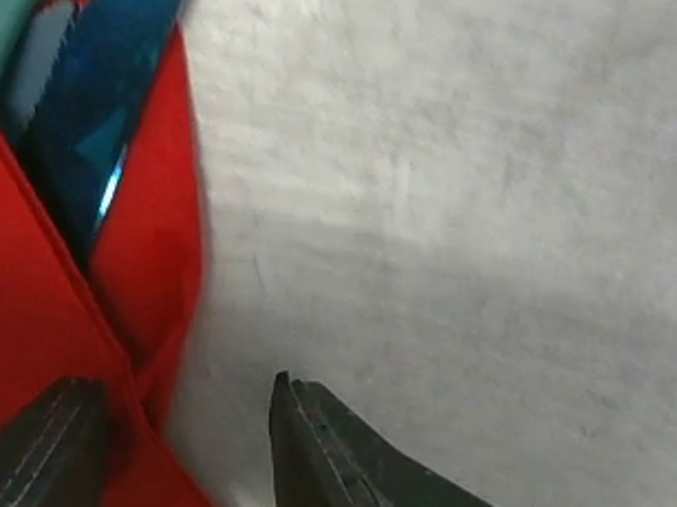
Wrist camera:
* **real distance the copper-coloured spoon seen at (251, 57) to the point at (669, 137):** No copper-coloured spoon in view.
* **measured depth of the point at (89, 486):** 132 millimeters.
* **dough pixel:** No dough visible.
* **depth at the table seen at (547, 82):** 132 millimeters.
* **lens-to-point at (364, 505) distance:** 89 millimeters.
